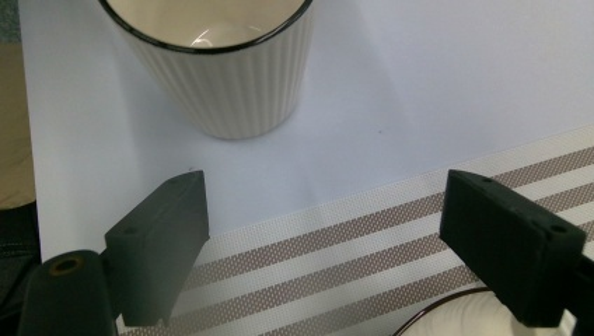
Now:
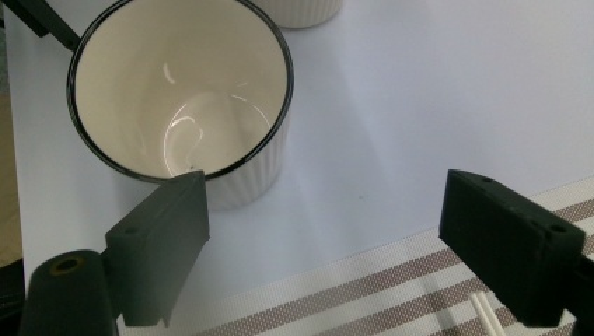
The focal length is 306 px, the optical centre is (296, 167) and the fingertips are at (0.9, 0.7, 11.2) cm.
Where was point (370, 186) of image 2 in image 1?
[385, 123]
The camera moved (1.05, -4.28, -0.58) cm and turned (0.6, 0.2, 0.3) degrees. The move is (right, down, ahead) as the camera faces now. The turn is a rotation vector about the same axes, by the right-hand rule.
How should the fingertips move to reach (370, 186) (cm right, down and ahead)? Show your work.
Same point in image 1: (385, 123)
Lens distortion: small
Without the rotation = (385, 123) rotated by (-0.6, -0.2, -0.3) degrees = (383, 126)
Shift in y = 126 - 186 = -60 px
Pixels from centre = 126 - 167 = -41 px
Depth = (focal length × move down - pixels from centre × move ahead) / shift = (306 × (-4.28) - (-41) × (-0.58)) / (-60) = (-1309.68 - 23.78) / (-60) = -1333.46 / (-60) = 22.2 cm
Right of the camera = (x - centre x) × depth / focal length = (370 - 296) × 22.2 / 306 = 5.4 cm
Down from the camera = (y - centre y) × depth / focal length = (186 - 167) × 22.2 / 306 = 1.4 cm
From the fingertips = (right, down, depth) - fingertips = (5.4, 1.4, 22.2) - (0.9, 0.7, 11.2) = (4.5, 0.7, 11.0) cm
Would the fingertips close on that exact spot? no
